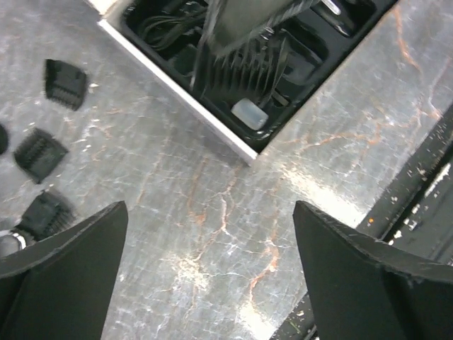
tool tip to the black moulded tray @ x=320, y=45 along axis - 8.0 inches
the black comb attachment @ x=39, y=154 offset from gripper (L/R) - Left by 7.6 inches
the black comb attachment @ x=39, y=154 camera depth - 13.4 inches
